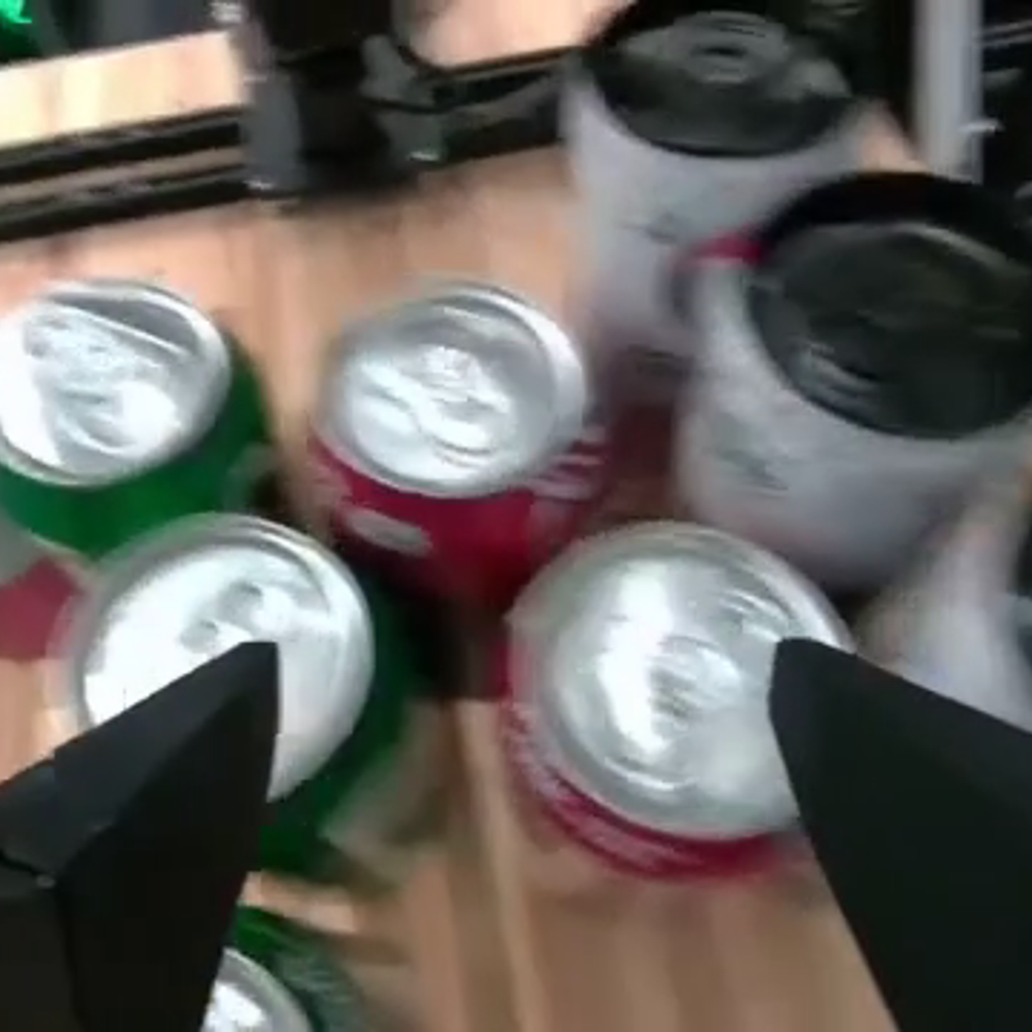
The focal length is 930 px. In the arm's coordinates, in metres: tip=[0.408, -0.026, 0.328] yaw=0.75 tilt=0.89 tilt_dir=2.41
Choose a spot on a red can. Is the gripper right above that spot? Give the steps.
Red can: at (460, 448)
Where the gripper would land: (549, 801)
Gap right in the image ≈ -0.014 m
Gap up in the image ≈ 0.065 m
Image right, in the arm's axes = (cos(yaw), sin(yaw)) = (cos(0.75), sin(0.75)) = (0.732, 0.682)
Image up, in the arm's axes = (-sin(yaw), cos(yaw)) = (-0.682, 0.732)
Move = gap right × image right + gap up × image up = -0.014 × (0.732, 0.682) + 0.065 × (-0.682, 0.732) = (-0.055, 0.038) m
Target = tip + move = (0.408, -0.026) + (-0.055, 0.038) = (0.353, 0.012) m
Length of the move = √((-0.055)² + 0.038²) = 0.067 m
Lined up (within 0.02 m)? 0.067 ≥ 0.02, so no
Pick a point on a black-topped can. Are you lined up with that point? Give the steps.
Black-topped can: at (887, 311)
Where the gripper would land: (549, 801)
Gap right in the image ≈ 0.060 m
Gap up in the image ≈ 0.067 m
Image right, in the arm's axes = (cos(yaw), sin(yaw)) = (cos(0.75), sin(0.75)) = (0.732, 0.682)
Image up, in the arm's axes = (-sin(yaw), cos(yaw)) = (-0.682, 0.732)
Move = gap right × image right + gap up × image up = 0.060 × (0.732, 0.682) + 0.067 × (-0.682, 0.732) = (-0.002, 0.090) m
Target = tip + move = (0.408, -0.026) + (-0.002, 0.090) = (0.406, 0.064) m
Length of the move = √((-0.002)² + 0.090²) = 0.090 m
Lined up (within 0.02 m)? 0.090 ≥ 0.02, so no
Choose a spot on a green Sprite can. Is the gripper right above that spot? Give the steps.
Green Sprite can: at (225, 583)
Where the gripper would land: (549, 801)
Gap right in the image ≈ -0.057 m
Gap up in the image ≈ 0.038 m
Image right, in the arm's axes = (cos(yaw), sin(yaw)) = (cos(0.75), sin(0.75)) = (0.732, 0.682)
Image up, in the arm's axes = (-sin(yaw), cos(yaw)) = (-0.682, 0.732)
Move = gap right × image right + gap up × image up = -0.057 × (0.732, 0.682) + 0.038 × (-0.682, 0.732) = (-0.068, -0.011) m
Target = tip + move = (0.408, -0.026) + (-0.068, -0.011) = (0.340, -0.037) m
Length of the move = √((-0.068)² + (-0.011)²) = 0.069 m
Lined up (within 0.02 m)? 0.069 ≥ 0.02, so no
